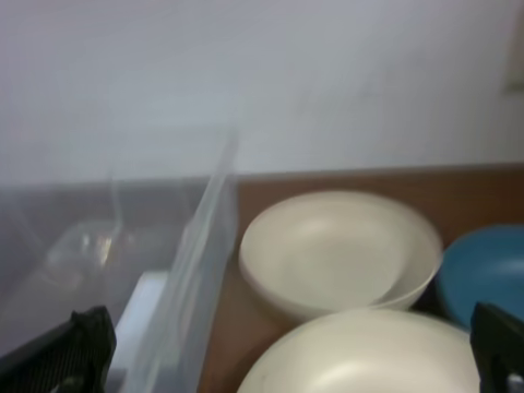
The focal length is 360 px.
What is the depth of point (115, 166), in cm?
65.1
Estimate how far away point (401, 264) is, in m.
0.386
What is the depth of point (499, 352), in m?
0.077
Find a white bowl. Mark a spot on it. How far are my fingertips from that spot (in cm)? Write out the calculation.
Where the fingertips would meet: pixel (282, 325), depth: about 9.5 cm
White bowl: pixel (341, 249), depth: about 43.0 cm
Forward = object depth - fingertip depth = 43.0 - 9.5 = 33.5 cm
Right of the fingertips: about 7.1 cm
Down from the fingertips: about 3.1 cm
Distance = sqrt(forward^2 + right^2 + down^2) = sqrt(33.5^2 + 7.1^2 + 3.1^2) = 34.4 cm
